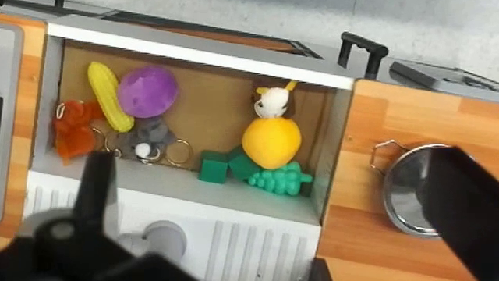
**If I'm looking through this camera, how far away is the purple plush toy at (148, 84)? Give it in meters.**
Looks like 0.629 meters.

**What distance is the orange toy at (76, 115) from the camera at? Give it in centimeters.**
I'd estimate 65.8 centimeters.

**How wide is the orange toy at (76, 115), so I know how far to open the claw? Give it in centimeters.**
I'd estimate 4.5 centimeters.

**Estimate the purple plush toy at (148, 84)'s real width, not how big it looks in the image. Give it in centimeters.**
About 6.7 centimeters.

